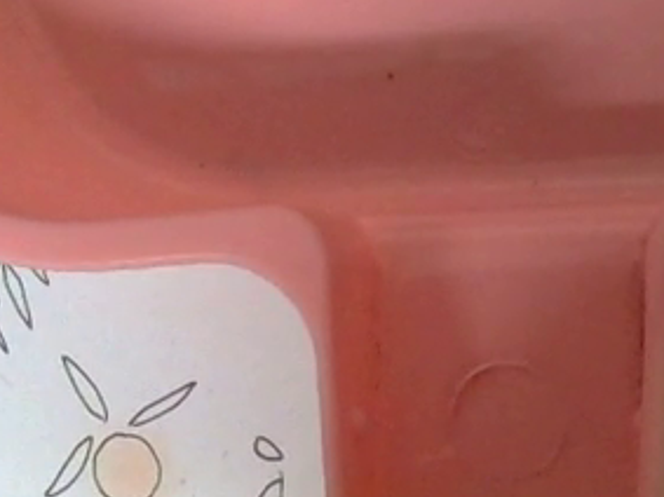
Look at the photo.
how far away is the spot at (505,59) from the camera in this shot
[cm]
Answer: About 9.9 cm.
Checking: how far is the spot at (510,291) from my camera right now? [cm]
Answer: About 6.7 cm.
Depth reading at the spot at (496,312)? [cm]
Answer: About 6.7 cm.
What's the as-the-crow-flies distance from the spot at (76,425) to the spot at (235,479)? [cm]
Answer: About 2.2 cm.
